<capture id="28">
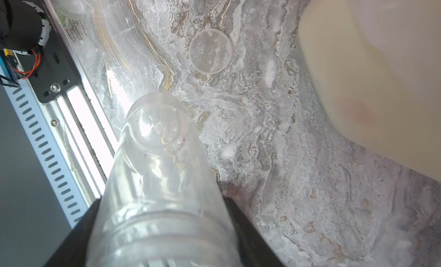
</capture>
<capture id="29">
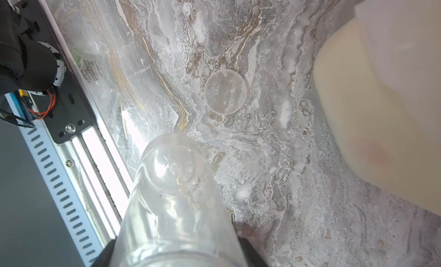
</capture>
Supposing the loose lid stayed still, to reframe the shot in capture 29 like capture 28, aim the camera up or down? Down.
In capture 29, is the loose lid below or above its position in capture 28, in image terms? Below.
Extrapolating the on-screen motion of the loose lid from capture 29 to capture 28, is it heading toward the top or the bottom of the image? The top.
